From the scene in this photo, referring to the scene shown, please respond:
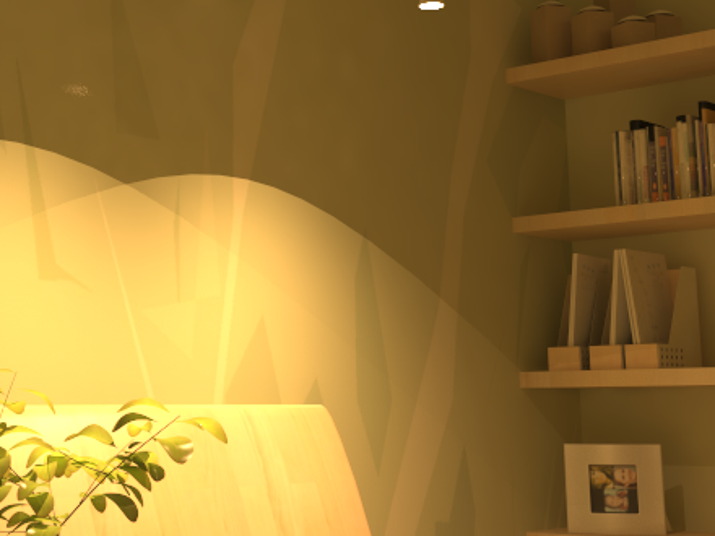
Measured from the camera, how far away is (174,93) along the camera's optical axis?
288 centimetres

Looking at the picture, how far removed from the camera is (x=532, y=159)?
3.95m

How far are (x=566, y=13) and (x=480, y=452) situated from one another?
1.18 metres

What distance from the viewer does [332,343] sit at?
3.22 metres

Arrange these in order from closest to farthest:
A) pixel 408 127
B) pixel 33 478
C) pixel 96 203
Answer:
pixel 33 478
pixel 96 203
pixel 408 127

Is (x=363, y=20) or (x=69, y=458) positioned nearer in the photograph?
(x=69, y=458)

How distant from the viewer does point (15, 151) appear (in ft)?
8.34

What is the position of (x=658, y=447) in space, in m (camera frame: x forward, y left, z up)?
(3.72, -0.74, -0.44)

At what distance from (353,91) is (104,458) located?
1.19 meters

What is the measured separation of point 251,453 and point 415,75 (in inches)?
45.6

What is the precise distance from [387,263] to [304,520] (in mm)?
758

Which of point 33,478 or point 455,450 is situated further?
point 455,450

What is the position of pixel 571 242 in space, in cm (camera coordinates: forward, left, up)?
(408, -58, 7)

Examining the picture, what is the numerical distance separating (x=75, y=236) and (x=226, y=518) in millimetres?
592

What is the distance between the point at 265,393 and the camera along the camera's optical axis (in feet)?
9.95

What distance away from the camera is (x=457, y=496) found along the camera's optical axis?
3551 millimetres

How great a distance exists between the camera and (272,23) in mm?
3138

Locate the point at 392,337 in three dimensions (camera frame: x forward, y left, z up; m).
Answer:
(3.40, -0.08, -0.16)

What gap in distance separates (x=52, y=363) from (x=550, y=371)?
1.59m

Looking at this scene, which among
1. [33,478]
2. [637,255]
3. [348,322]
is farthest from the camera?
[637,255]

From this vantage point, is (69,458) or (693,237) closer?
(69,458)

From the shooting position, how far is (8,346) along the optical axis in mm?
2502

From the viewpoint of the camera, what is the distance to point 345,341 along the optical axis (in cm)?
326
